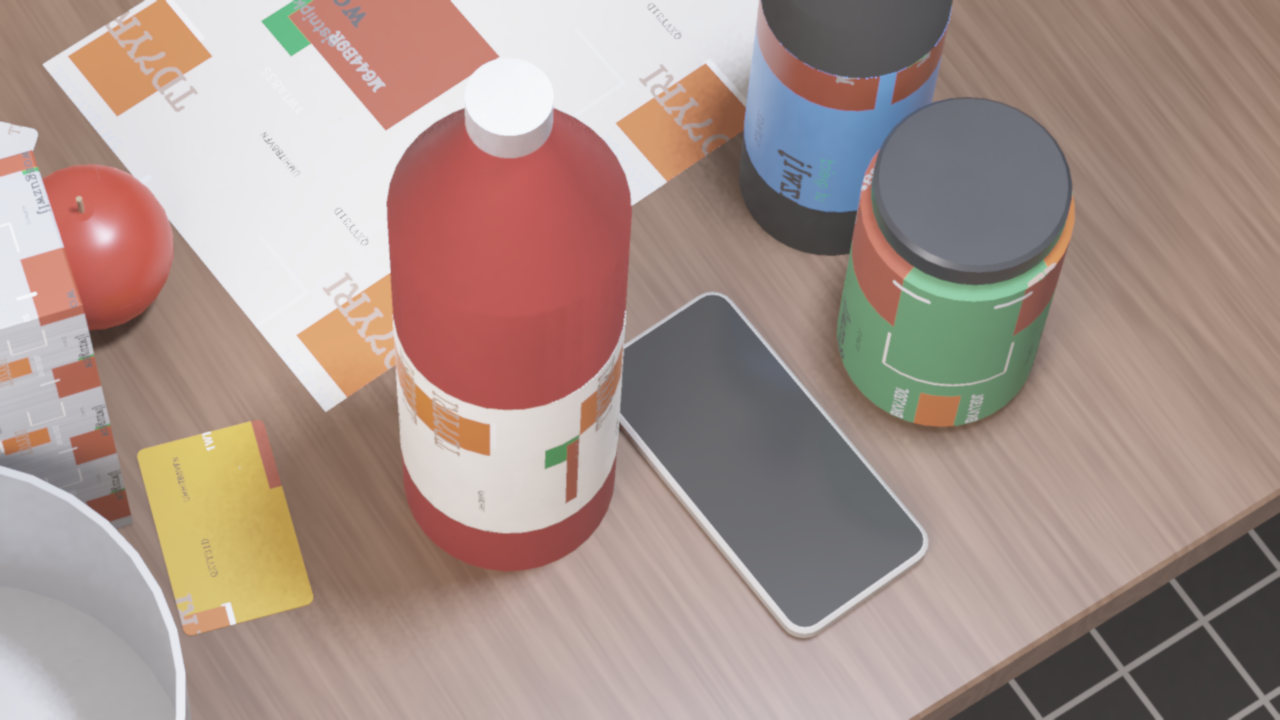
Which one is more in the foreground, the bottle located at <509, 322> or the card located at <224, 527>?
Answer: The bottle.
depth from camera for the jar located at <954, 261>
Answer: 1.40 m.
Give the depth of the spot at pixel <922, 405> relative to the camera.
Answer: 1.51 m.
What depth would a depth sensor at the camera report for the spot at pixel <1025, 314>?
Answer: 1.45 m.
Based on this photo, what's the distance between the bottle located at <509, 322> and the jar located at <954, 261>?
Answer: 0.20 m.
